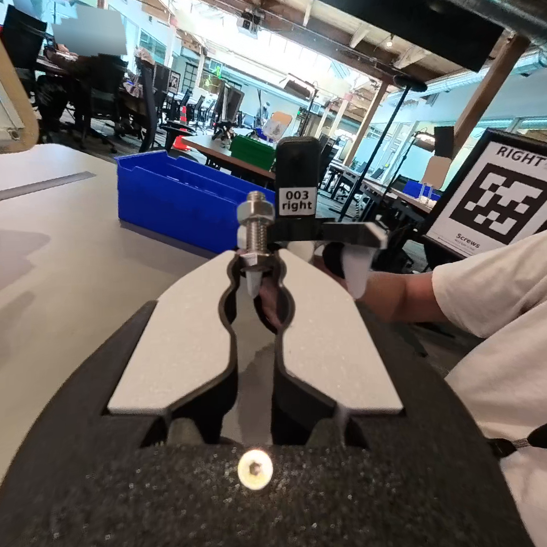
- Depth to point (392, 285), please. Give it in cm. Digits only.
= 47.3
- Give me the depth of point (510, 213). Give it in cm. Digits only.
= 70.4
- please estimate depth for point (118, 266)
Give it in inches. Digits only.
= 14.5
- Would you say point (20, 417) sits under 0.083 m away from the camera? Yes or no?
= no
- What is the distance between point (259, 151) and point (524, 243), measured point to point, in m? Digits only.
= 1.573
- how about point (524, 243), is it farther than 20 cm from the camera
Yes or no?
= yes
